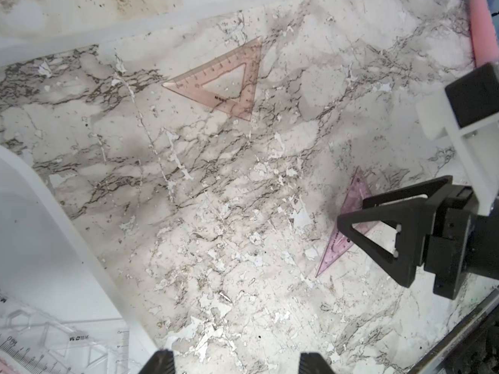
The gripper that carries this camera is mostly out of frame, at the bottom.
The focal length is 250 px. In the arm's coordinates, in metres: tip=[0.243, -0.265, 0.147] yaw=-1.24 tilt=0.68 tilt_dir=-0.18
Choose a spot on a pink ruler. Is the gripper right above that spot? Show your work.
Pink ruler: pixel (339, 244)
Spot straight below the gripper: (178, 299)
Gap right in the image ≈ 0.175 m
Gap up in the image ≈ 0.046 m
Image right, in the arm's axes = (cos(yaw), sin(yaw)) = (cos(-1.24), sin(-1.24)) = (0.325, -0.946)
Image up, in the arm's axes = (-sin(yaw), cos(yaw)) = (0.946, 0.325)
Move = gap right × image right + gap up × image up = 0.175 × (0.325, -0.946) + 0.046 × (0.946, 0.325) = (0.100, -0.151) m
New position = tip + move = (0.243, -0.265) + (0.100, -0.151) = (0.343, -0.416) m
Length of the move = √(0.100² + (-0.151)²) = 0.181 m
Lined up (within 0.02 m)? 0.181 ≥ 0.02, so no
